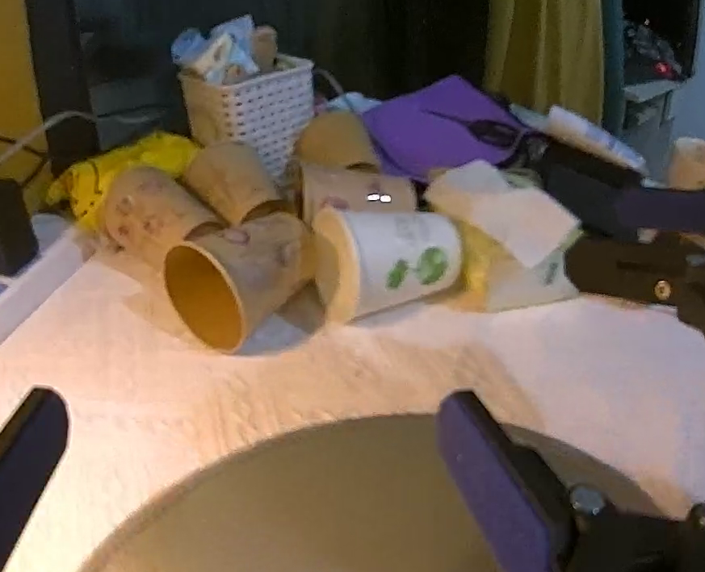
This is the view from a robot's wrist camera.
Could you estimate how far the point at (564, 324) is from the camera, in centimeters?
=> ~32.4cm
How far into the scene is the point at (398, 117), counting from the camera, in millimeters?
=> ~507mm
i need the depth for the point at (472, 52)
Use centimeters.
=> ~96.1cm
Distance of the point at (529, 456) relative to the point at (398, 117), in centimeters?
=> ~46.5cm
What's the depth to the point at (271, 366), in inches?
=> ~11.4in
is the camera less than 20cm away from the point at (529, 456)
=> Yes
